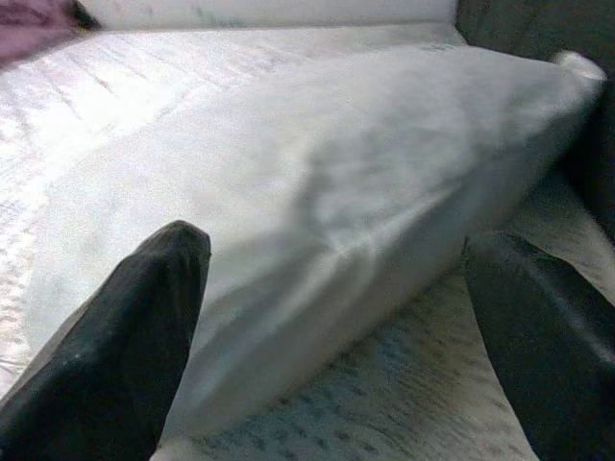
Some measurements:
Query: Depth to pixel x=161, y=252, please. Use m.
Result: I'd estimate 0.079 m.
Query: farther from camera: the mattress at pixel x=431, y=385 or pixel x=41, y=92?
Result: I think pixel x=41, y=92.
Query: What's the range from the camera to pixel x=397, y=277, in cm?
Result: 26.0 cm from the camera.
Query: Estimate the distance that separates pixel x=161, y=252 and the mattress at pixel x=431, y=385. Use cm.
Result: Roughly 25.8 cm.
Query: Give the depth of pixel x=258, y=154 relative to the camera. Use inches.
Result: Approximately 10.2 in.
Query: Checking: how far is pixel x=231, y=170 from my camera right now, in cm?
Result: Its depth is about 24.6 cm.
